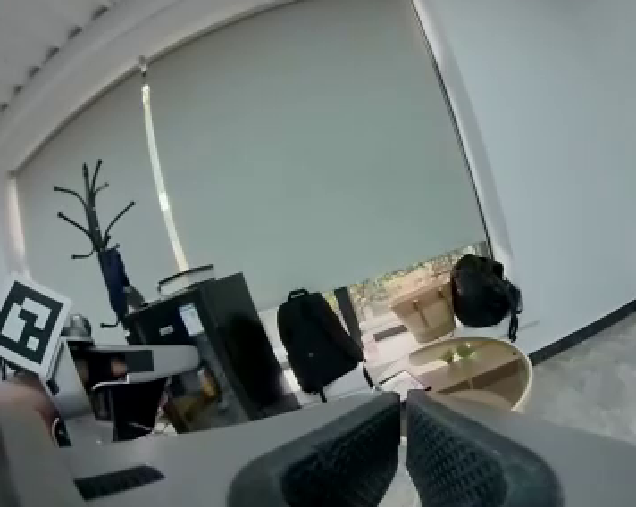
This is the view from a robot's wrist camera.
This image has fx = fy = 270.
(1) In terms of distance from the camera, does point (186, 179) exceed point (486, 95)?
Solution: yes
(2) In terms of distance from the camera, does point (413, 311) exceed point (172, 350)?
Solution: yes
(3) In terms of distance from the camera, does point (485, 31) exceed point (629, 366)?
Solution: yes
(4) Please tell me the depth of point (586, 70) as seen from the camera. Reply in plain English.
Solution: Maybe 40.3 inches.
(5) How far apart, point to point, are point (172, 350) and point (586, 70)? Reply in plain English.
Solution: approx 95.2 inches
